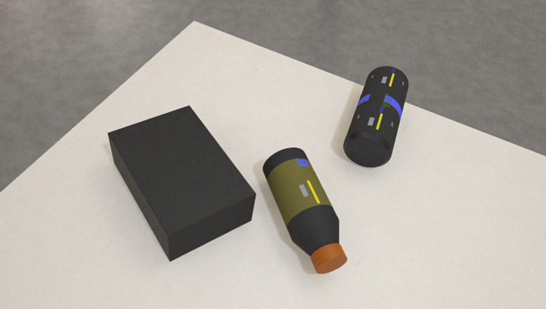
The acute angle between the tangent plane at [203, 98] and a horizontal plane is 0°.
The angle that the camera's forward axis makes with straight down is 41°.
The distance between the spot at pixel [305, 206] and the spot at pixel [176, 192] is 12 centimeters.
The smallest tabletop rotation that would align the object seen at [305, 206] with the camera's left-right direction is 70°.
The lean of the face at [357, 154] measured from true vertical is 0°.
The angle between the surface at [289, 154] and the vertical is 86°.
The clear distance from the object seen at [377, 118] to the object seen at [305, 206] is 5 centimeters.
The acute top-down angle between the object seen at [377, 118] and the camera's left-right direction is 70°.
